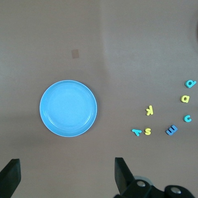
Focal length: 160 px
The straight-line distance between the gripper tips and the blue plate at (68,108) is 405 mm.
